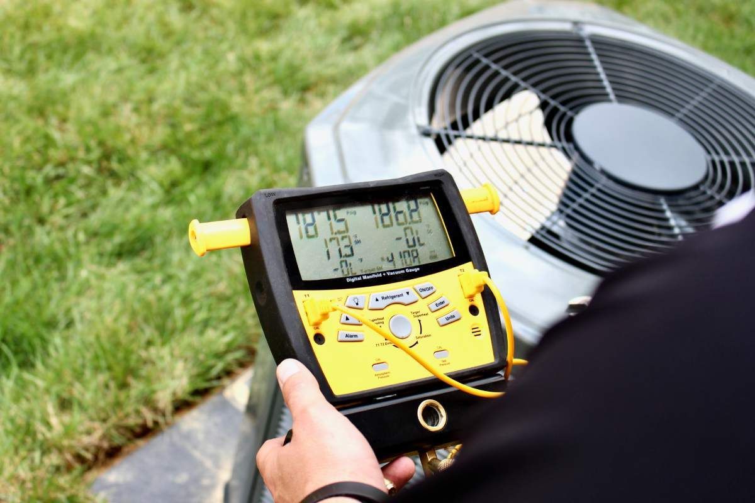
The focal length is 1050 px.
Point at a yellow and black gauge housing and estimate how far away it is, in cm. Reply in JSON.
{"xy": [377, 287], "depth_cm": 74.5}
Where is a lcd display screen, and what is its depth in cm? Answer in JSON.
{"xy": [367, 237], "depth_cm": 75.3}
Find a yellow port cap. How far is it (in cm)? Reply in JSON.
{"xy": [218, 234], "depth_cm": 69.8}
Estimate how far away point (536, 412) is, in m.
0.515
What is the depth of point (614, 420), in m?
0.502
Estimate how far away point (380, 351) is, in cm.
72.3
